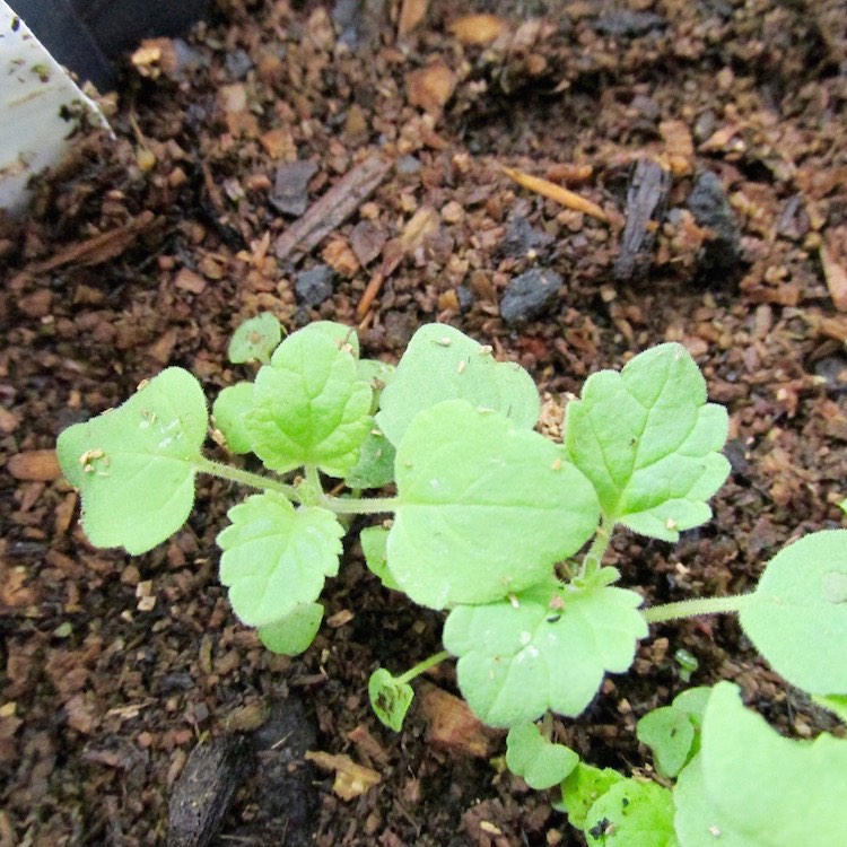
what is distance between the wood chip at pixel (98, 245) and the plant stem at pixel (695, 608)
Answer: 5.6 centimetres
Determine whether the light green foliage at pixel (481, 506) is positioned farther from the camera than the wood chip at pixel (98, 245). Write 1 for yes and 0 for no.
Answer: 0
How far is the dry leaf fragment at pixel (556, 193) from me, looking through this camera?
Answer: 11.0 centimetres
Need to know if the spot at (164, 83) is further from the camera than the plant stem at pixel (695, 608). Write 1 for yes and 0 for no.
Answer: 1
